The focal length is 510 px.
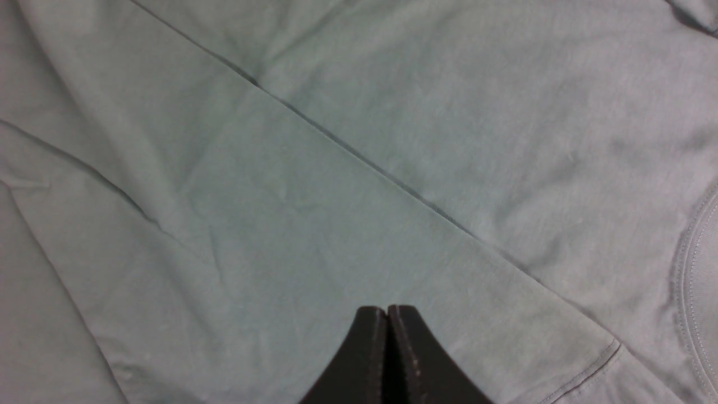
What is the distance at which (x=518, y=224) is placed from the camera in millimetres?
285

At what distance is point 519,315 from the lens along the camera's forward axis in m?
0.277

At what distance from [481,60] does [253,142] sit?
14.0 cm

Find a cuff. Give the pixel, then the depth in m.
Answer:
[608, 351], 0.272 m

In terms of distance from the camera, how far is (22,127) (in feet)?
1.007

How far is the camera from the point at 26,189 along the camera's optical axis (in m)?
0.302

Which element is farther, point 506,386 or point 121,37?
point 121,37

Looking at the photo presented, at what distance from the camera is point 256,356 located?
0.284 metres

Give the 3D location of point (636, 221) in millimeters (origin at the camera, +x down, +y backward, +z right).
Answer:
(6, -283, 148)

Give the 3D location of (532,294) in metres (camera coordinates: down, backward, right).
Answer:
(0.045, -0.279, 0.089)

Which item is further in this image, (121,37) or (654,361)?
(121,37)

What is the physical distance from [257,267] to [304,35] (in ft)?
0.457

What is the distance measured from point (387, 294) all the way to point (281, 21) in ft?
0.568

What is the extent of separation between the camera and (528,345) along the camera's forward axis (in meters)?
0.274

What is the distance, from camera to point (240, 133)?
297 mm

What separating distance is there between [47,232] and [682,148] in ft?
1.207

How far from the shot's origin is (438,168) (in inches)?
11.45
